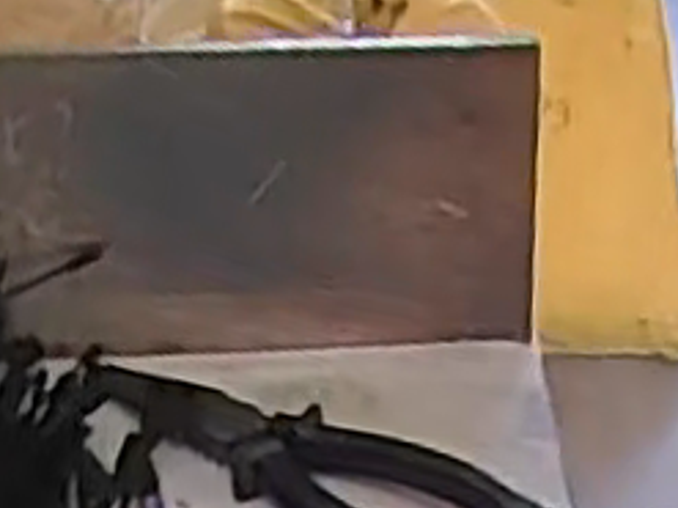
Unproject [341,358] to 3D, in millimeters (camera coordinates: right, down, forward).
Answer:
(1, 37, 630)

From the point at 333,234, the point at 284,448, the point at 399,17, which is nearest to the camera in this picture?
the point at 284,448

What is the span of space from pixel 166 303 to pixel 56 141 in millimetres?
68

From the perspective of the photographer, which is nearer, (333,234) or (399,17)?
(333,234)

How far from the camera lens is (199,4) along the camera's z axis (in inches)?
85.16

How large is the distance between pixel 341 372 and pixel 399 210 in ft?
0.200

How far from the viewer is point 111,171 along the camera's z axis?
0.617m

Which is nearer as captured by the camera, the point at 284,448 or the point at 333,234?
the point at 284,448

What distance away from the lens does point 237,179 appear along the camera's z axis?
61.1 cm

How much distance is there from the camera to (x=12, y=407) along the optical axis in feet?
1.909

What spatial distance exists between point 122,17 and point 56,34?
0.078 m

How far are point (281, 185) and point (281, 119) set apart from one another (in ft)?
0.076

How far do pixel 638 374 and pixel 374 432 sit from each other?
5.143 feet

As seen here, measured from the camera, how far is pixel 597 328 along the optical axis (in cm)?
207.5

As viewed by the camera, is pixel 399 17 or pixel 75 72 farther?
pixel 399 17

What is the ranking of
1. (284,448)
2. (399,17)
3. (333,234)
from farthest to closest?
1. (399,17)
2. (333,234)
3. (284,448)

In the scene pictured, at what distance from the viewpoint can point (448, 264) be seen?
63.0 centimetres

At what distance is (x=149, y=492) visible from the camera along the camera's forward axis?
553 millimetres

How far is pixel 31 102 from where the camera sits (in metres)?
0.604

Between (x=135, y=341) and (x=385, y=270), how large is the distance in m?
0.093

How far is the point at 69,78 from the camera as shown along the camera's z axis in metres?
0.601

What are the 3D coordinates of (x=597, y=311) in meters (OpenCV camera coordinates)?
(0.305, 0.068, 2.057)

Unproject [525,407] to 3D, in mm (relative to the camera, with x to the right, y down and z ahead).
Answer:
(63, 52, 589)
